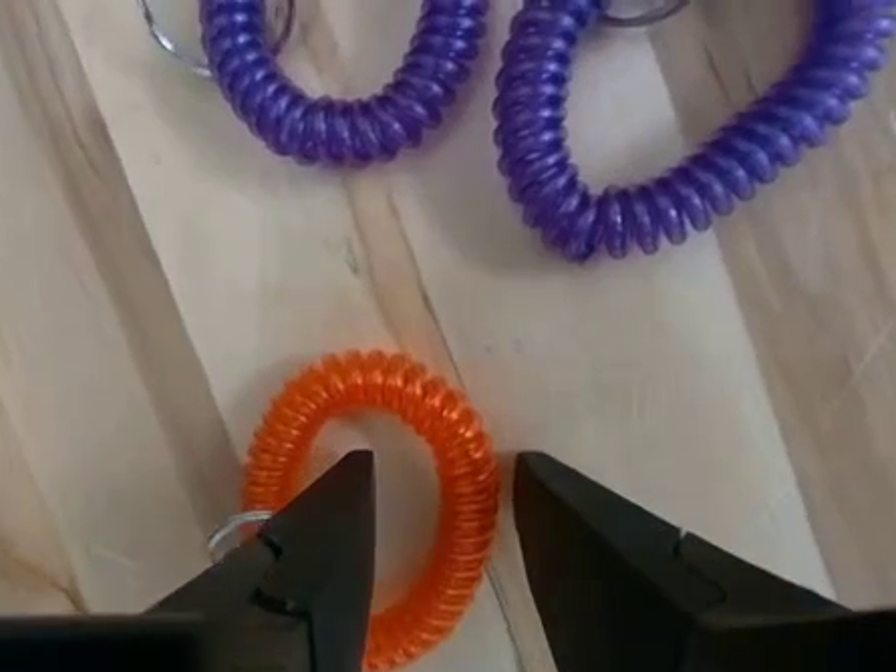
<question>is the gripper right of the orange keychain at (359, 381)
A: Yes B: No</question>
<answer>A: Yes</answer>
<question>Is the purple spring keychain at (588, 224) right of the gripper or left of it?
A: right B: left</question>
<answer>A: right</answer>
